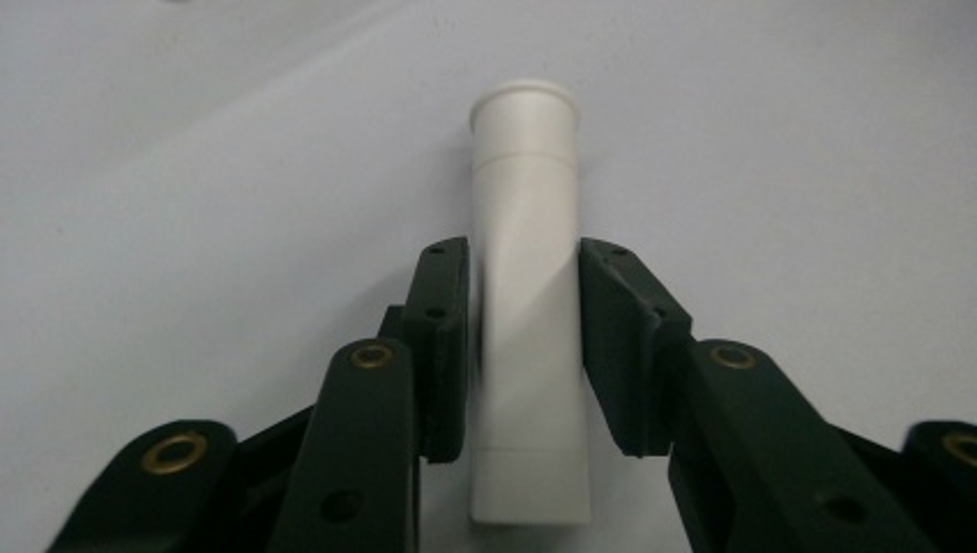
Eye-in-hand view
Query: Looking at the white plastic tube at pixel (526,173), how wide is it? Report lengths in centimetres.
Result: 1.8cm
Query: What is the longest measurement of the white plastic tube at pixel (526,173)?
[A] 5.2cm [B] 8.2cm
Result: B
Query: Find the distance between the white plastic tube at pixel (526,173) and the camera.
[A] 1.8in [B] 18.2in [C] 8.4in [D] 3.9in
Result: D
